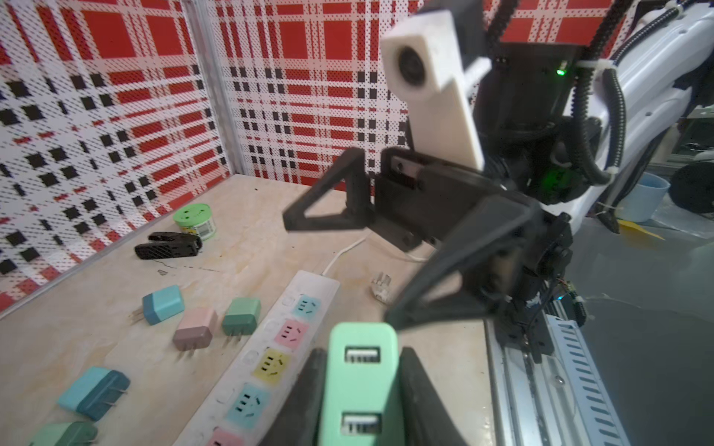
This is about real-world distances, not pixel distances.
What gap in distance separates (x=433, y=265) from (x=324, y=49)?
0.642 m

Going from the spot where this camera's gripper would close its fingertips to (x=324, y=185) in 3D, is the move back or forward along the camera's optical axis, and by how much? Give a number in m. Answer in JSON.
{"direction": "forward", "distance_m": 0.084}

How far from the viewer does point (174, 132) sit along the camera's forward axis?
645 mm

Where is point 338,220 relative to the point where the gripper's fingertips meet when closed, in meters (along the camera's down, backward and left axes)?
(-0.051, -0.109, 0.018)

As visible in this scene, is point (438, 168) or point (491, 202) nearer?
point (491, 202)

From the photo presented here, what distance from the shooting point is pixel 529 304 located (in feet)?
1.277

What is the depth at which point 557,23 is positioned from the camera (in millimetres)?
469

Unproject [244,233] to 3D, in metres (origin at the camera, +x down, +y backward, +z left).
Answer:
(0.028, -0.550, 0.259)

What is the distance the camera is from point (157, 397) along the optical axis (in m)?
0.300

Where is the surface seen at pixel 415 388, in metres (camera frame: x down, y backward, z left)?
(0.043, -0.069, -0.015)

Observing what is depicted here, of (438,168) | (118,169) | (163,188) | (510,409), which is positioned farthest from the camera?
(163,188)

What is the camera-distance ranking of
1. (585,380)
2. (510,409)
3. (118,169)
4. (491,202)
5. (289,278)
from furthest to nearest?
1. (118,169)
2. (289,278)
3. (585,380)
4. (510,409)
5. (491,202)

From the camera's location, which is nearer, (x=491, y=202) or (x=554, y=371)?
(x=491, y=202)

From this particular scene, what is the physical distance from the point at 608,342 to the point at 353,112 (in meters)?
0.642

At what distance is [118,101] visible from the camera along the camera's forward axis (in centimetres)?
52.3

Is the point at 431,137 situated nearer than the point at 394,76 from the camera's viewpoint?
No

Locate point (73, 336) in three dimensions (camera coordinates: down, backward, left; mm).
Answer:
(155, -360, 416)

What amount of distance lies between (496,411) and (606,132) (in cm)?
30.2

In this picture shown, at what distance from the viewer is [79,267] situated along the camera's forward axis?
500 millimetres

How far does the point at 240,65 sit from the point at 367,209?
0.685 metres

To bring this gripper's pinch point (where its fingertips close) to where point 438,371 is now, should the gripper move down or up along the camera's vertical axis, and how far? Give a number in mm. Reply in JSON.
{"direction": "down", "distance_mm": 133}

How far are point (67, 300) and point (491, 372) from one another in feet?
2.162

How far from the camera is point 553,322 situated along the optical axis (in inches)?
15.03

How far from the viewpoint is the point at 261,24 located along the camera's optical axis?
60.6 cm

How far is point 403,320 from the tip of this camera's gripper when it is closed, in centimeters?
2.4

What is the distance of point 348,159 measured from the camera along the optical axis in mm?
191

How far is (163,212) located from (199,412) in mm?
551
